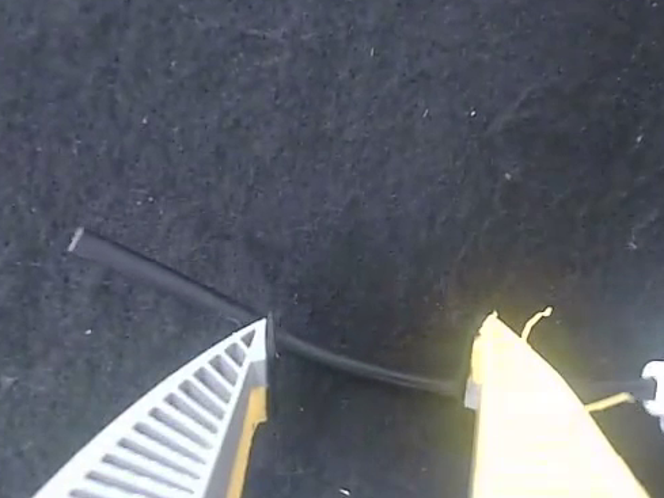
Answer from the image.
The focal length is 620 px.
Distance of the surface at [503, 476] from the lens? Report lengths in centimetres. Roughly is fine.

9 cm

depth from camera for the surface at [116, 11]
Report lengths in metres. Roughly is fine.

0.15 m

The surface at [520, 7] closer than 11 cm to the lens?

No

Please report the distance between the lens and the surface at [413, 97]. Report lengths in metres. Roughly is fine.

0.15 m

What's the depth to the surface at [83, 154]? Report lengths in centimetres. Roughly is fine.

14 cm

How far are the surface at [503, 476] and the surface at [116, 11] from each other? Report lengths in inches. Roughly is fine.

5 in

